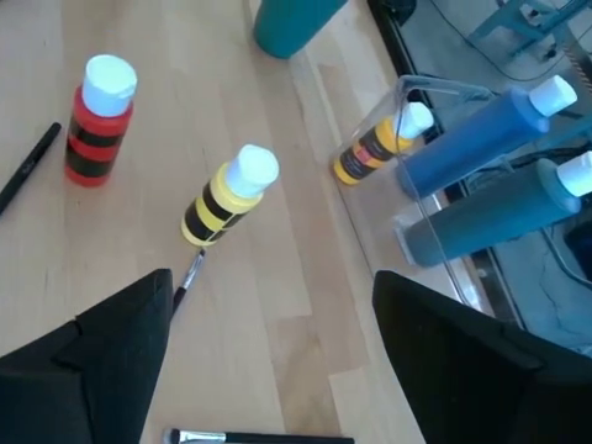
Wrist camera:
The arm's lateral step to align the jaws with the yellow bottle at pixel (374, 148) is 11 centimeters to the right.
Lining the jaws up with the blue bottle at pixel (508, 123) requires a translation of 23 centimeters to the right and 1 centimeter up.
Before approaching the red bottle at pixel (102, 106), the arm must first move 9 centimeters to the left and 4 centimeters up.
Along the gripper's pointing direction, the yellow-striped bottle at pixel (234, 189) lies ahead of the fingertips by 14 centimeters.
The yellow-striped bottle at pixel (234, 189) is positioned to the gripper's left.
